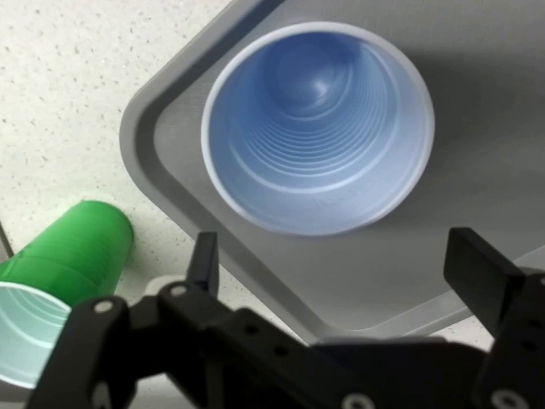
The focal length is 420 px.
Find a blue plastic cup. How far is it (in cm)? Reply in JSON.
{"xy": [319, 114], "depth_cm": 28.2}
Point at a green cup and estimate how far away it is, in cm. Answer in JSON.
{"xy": [7, 312], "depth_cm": 29.4}
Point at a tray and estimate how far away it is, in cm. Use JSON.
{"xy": [513, 53], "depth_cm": 25.8}
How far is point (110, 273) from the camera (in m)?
0.297
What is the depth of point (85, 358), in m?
0.088
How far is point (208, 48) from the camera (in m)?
0.259
